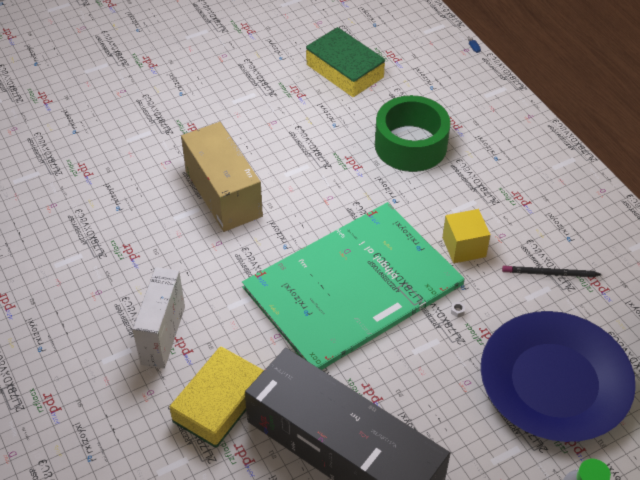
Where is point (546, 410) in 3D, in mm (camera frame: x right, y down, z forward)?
(257, 194, 1198)

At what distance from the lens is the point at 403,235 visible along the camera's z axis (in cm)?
135.3

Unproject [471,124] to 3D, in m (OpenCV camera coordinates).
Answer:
(0.215, -0.164, 1.500)

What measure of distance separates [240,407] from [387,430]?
17.5 cm

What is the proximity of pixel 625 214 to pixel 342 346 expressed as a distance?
435 mm

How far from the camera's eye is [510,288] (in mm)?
1314

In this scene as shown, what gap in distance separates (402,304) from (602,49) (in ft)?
4.977

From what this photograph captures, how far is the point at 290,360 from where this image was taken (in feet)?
3.827

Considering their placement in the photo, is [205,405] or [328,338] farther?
[328,338]

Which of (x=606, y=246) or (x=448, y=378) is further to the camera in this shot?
(x=606, y=246)

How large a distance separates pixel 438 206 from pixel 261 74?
1.172ft

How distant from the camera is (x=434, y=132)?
1.478 metres

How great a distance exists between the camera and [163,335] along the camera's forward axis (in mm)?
1208

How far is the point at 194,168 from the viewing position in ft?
4.547

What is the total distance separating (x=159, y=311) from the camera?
3.936ft

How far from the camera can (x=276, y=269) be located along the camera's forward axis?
1317 millimetres

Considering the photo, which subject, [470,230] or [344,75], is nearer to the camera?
[470,230]

